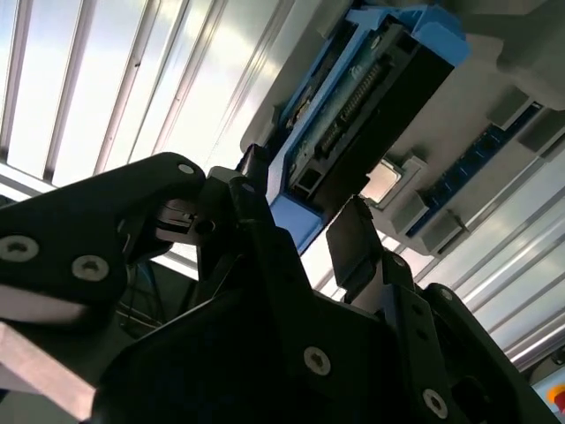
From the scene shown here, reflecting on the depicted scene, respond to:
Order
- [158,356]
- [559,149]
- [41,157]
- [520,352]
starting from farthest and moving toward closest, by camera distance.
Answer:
1. [520,352]
2. [41,157]
3. [559,149]
4. [158,356]

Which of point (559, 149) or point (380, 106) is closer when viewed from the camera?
point (380, 106)

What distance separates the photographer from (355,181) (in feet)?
0.432

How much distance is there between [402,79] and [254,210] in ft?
0.209

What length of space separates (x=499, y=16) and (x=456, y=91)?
4.52 inches

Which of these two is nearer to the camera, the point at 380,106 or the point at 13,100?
the point at 380,106

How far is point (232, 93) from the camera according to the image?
0.886 feet

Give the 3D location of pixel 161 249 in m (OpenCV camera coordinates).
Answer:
(-0.035, 0.012, 0.101)

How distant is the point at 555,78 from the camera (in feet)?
0.391

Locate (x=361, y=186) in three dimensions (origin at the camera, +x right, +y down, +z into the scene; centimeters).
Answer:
(3.0, -0.9, 13.3)

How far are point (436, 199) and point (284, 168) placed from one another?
18.2 centimetres

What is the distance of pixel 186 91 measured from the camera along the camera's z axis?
0.889 feet

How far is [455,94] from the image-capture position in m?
0.255

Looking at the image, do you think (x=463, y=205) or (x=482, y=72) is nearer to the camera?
(x=482, y=72)

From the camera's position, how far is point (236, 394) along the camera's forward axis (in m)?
0.062

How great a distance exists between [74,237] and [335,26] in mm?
204

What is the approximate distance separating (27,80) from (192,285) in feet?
4.088

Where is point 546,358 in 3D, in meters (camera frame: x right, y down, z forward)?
(0.303, 0.170, 0.395)

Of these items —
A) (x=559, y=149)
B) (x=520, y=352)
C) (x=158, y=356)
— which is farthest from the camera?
(x=520, y=352)

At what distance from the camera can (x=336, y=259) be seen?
5.71 inches

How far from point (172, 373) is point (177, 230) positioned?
5.1 centimetres

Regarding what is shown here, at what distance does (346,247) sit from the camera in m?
0.142

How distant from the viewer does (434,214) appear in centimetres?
27.9
